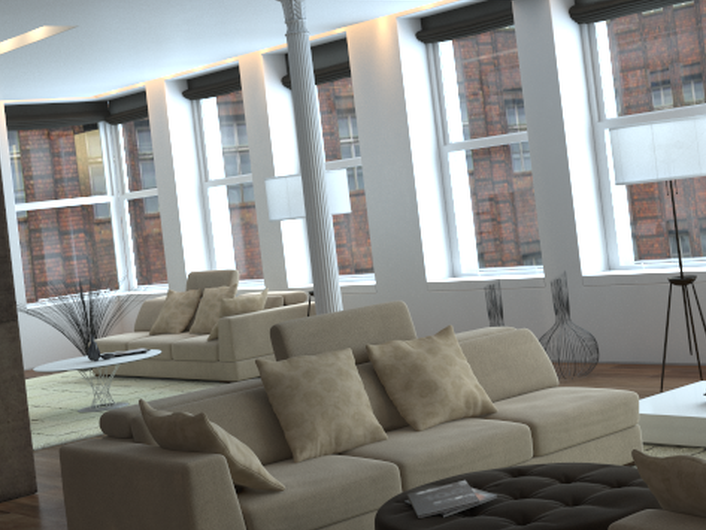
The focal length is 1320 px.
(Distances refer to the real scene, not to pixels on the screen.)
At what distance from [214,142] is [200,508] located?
32.6 ft

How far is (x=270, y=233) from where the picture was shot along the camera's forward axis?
13.3 meters

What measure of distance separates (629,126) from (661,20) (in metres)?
2.00

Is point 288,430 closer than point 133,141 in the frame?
Yes

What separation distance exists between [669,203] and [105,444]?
18.4 feet

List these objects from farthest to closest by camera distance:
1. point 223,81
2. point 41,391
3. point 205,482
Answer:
point 223,81 > point 41,391 > point 205,482

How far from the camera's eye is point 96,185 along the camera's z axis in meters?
16.0

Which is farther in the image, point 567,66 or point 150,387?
point 150,387

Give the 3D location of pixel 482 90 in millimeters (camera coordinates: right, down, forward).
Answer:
(1114, -1499, 11252)

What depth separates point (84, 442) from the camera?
5625 millimetres

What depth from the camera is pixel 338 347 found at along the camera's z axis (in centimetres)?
619

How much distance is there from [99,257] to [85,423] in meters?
6.00

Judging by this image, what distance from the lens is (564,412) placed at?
242 inches

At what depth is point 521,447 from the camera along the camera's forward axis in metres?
5.92

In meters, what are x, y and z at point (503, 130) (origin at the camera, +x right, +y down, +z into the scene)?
(1.28, -1.14, 11.12)

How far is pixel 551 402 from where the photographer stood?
6.33 metres

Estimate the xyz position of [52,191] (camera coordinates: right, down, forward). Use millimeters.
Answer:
(-3511, -867, 15682)

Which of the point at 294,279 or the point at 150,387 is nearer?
the point at 150,387

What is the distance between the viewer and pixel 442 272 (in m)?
11.7

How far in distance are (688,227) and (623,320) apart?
85 cm

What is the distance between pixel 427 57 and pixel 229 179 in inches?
135

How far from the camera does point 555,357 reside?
10.5m

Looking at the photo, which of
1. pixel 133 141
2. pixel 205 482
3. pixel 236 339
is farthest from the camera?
pixel 133 141
